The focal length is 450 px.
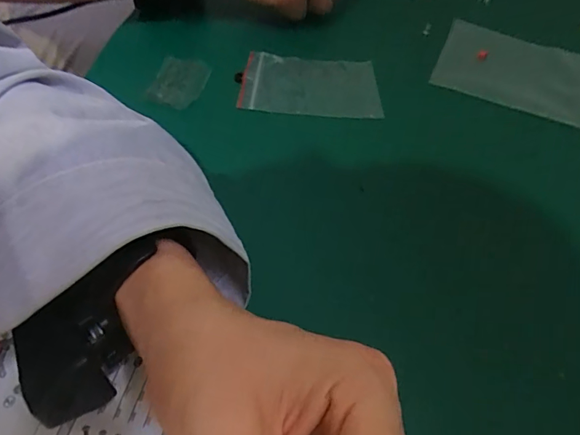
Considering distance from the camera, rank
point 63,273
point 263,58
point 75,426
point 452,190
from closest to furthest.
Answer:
point 63,273 → point 75,426 → point 452,190 → point 263,58

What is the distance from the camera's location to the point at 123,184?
0.19 metres

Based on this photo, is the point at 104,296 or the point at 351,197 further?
the point at 351,197

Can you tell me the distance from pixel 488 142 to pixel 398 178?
7.7 centimetres

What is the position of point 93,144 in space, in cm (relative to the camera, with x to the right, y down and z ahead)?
(-9.2, -3.4, 20.6)

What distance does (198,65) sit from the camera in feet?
1.20

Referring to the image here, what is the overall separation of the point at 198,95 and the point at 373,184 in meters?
0.15

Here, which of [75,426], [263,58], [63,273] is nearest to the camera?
[63,273]

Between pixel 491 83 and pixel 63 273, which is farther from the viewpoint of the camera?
pixel 491 83

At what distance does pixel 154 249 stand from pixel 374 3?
1.474 ft

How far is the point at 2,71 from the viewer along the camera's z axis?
0.24 m

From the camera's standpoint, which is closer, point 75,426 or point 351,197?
point 75,426

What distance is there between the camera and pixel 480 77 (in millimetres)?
407

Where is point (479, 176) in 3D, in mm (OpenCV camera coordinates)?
(145, -31, 346)

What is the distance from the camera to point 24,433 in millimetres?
203

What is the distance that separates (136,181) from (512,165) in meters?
0.28

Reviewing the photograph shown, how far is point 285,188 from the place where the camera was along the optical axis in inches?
14.58

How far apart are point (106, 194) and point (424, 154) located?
9.59 inches

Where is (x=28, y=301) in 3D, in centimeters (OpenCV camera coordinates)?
(-10.4, 3.3, 17.4)

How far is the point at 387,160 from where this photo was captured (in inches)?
13.39

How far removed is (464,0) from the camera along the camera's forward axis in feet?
1.92

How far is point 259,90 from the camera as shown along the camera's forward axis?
1.184 feet

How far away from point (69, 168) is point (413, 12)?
0.48m
